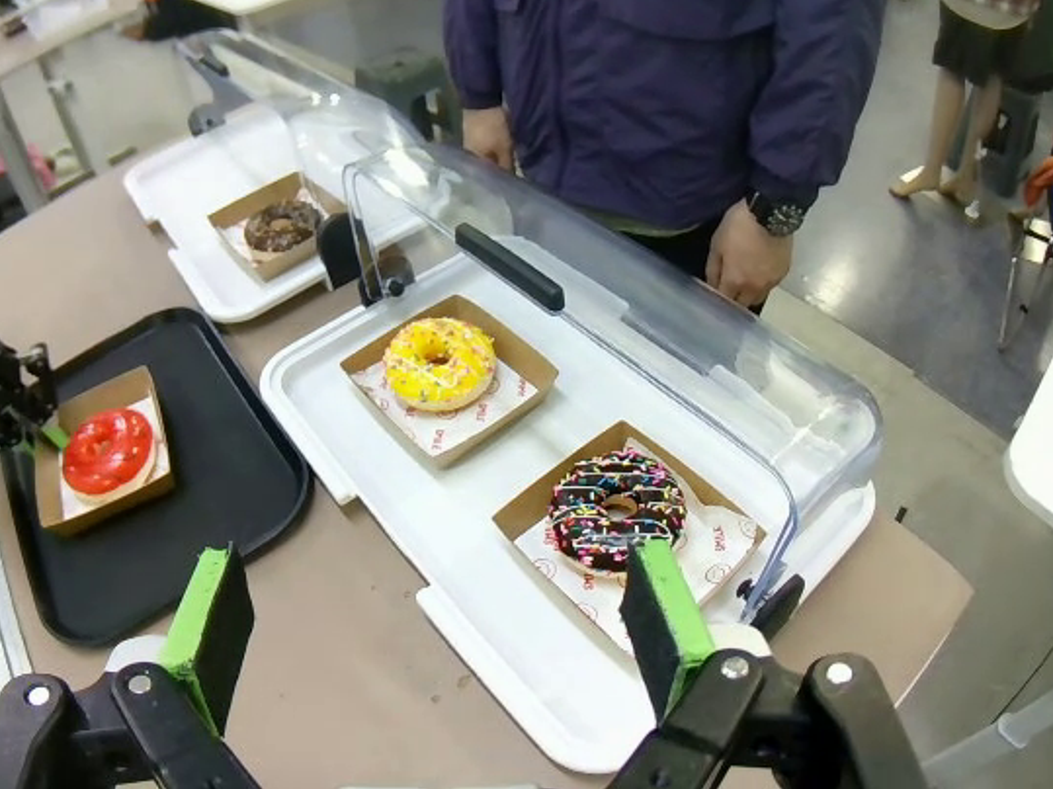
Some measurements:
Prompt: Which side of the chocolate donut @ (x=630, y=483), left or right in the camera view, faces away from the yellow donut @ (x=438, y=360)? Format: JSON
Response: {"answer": "right"}

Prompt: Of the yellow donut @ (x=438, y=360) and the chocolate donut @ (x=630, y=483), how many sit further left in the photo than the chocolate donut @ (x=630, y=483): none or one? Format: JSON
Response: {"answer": "one"}

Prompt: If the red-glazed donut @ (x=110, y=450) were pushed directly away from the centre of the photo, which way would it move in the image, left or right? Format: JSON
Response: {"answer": "left"}

